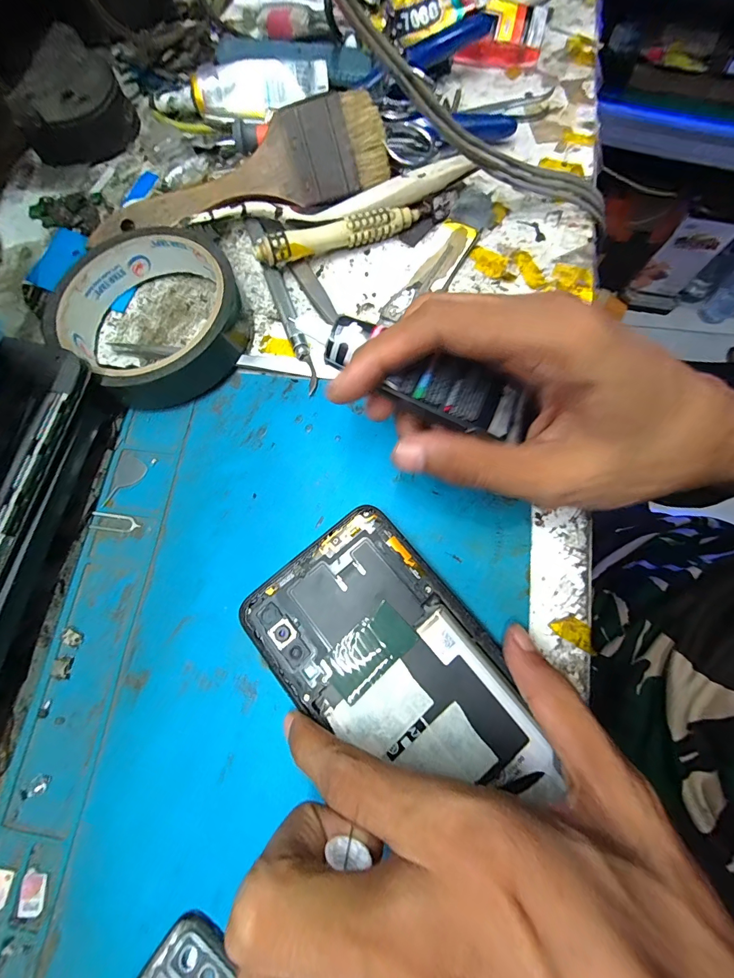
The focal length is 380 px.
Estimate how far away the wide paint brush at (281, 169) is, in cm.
20.7
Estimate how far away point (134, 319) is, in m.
0.178
